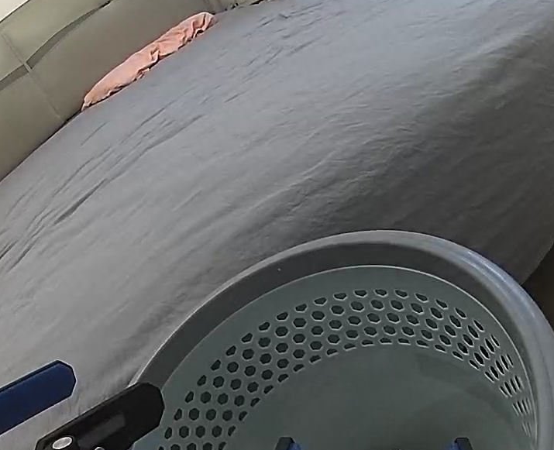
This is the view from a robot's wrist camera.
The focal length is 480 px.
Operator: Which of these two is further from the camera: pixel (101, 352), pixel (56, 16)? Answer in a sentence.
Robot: Seen from the camera, of pixel (101, 352) and pixel (56, 16) the further one is pixel (56, 16).
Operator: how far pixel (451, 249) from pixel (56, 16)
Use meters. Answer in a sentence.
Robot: A straight line from pixel (451, 249) to pixel (56, 16) would be 2.314 m long.
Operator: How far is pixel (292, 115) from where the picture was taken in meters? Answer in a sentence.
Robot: The estimated depth of pixel (292, 115) from the camera is 0.483 m.
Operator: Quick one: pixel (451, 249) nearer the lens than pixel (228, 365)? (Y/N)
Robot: Y
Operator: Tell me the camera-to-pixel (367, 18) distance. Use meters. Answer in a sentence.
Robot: The estimated depth of pixel (367, 18) from the camera is 0.716 m.
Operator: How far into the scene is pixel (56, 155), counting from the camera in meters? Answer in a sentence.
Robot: Pixel (56, 155) sits 1.339 m from the camera.
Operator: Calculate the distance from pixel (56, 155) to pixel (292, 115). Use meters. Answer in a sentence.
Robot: The actual distance between pixel (56, 155) and pixel (292, 115) is close to 1.103 m.
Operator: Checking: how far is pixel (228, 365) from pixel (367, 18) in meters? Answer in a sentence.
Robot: The direct distance between pixel (228, 365) and pixel (367, 18) works out to 0.610 m.
